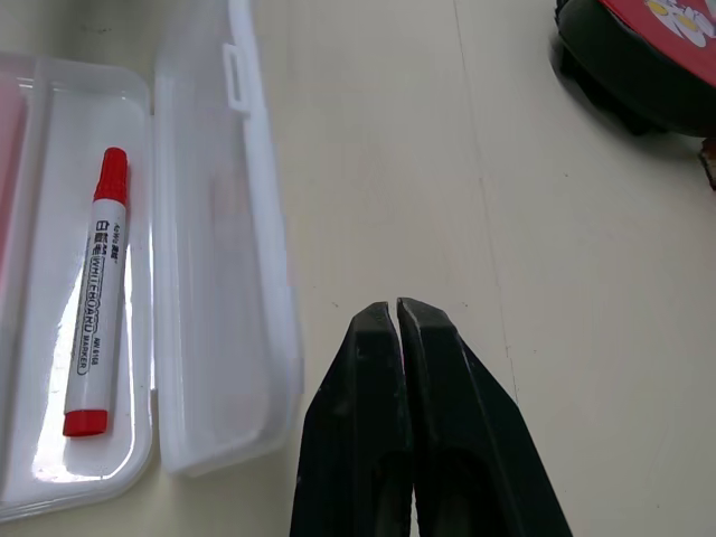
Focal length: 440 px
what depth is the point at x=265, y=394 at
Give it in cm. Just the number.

9.4

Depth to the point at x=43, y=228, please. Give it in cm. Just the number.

18.0

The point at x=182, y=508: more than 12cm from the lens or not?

yep

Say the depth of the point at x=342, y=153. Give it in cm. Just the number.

26.4

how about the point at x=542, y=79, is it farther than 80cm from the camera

nope

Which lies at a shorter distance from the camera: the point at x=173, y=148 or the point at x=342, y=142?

point at x=173, y=148

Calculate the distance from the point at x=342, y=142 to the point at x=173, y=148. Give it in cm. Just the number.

9.7

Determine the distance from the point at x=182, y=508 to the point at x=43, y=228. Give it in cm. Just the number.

12.4

